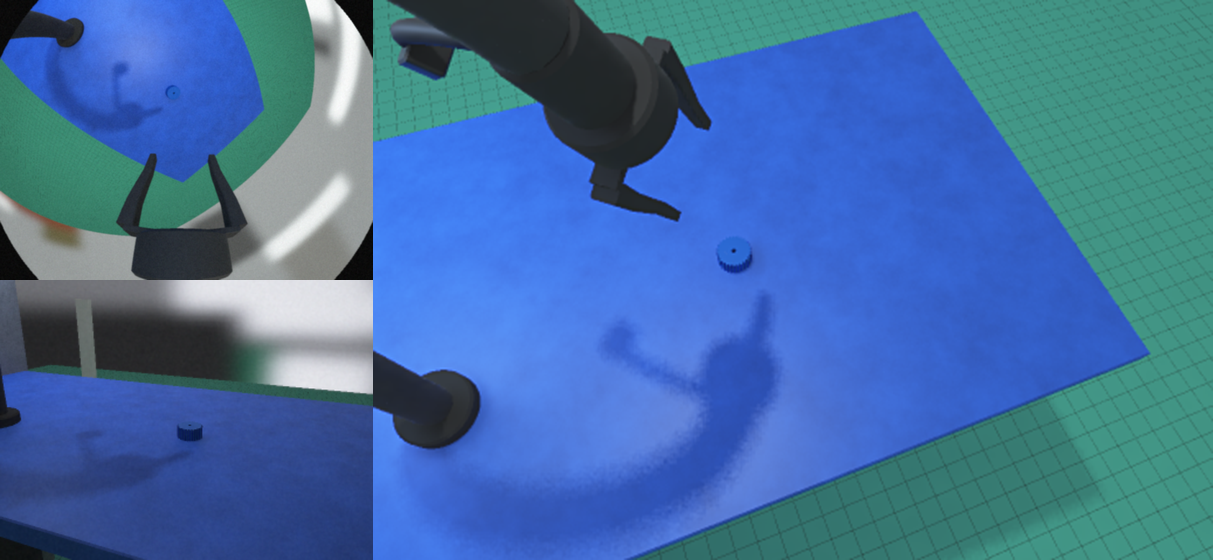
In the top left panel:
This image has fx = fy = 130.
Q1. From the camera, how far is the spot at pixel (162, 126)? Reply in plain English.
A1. From where the picture was taken, the spot at pixel (162, 126) is about 47 centimeters away.

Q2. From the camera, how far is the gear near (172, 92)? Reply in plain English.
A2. From where the picture was taken, the gear near (172, 92) is about 39 centimeters away.

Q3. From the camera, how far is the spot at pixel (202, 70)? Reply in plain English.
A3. From where the picture was taken, the spot at pixel (202, 70) is about 40 centimeters away.

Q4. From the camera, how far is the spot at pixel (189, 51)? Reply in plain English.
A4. From where the picture was taken, the spot at pixel (189, 51) is about 34 centimeters away.

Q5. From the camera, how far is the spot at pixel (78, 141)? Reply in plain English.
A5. From where the picture was taken, the spot at pixel (78, 141) is about 109 centimeters away.

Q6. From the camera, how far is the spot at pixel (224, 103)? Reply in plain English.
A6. From where the picture was taken, the spot at pixel (224, 103) is about 52 centimeters away.

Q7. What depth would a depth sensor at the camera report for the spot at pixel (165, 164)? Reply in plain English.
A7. In this image, the depth of the spot at pixel (165, 164) is roughly 60 centimeters.

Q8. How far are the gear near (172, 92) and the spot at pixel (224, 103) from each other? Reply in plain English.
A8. A straight line from the gear near (172, 92) to the spot at pixel (224, 103) would be 25 centimeters long.

